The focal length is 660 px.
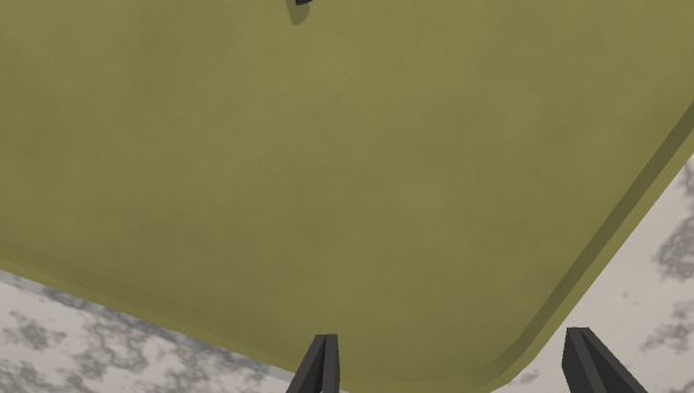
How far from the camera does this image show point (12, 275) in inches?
11.29

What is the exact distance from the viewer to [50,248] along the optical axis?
10.80 inches

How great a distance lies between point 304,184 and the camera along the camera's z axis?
0.250 meters

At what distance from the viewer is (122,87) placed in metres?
0.237

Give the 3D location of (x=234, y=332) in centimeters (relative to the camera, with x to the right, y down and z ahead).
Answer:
(-4.8, 5.8, 28.1)

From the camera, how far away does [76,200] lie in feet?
0.859

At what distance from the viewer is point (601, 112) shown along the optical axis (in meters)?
0.227

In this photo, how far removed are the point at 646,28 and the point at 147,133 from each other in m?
0.175

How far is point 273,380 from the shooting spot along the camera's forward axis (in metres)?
0.305

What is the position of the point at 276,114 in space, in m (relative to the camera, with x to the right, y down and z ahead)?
(-0.025, -0.029, 0.237)

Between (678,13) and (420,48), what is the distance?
3.22 inches

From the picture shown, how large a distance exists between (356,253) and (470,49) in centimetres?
9.1

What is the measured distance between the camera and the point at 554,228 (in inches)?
9.86
